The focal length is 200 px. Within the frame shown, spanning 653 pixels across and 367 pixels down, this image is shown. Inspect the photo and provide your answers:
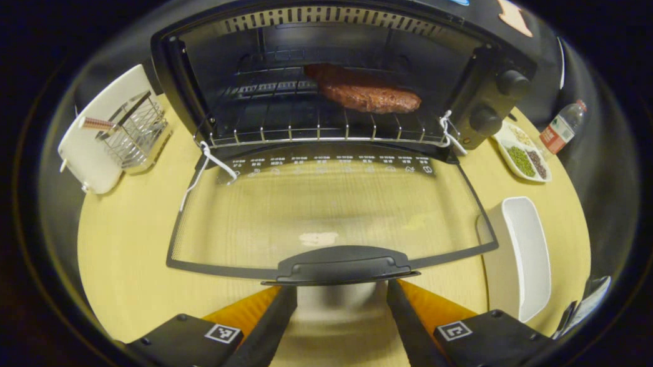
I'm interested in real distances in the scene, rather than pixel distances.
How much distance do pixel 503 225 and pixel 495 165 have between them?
155mm

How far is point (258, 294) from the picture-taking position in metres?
0.11

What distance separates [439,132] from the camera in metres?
0.18

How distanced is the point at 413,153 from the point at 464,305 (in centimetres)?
20.1

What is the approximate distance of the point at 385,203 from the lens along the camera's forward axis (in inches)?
7.27

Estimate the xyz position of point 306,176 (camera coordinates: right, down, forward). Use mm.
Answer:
(-20, -8, 201)

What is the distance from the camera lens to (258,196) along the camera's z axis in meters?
0.19

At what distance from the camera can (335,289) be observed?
0.14 meters

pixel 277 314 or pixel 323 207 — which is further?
pixel 323 207

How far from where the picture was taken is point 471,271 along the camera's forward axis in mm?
143

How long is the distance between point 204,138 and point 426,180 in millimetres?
244

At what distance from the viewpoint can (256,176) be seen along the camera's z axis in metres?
0.20

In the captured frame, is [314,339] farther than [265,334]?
Yes

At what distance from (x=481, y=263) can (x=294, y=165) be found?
0.771ft

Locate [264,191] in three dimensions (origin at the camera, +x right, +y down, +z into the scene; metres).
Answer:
(-0.061, 0.009, 0.190)

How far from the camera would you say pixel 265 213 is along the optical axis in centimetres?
17.7

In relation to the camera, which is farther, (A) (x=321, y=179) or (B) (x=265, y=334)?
(A) (x=321, y=179)

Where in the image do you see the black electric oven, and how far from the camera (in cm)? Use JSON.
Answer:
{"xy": [336, 84], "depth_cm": 16.3}
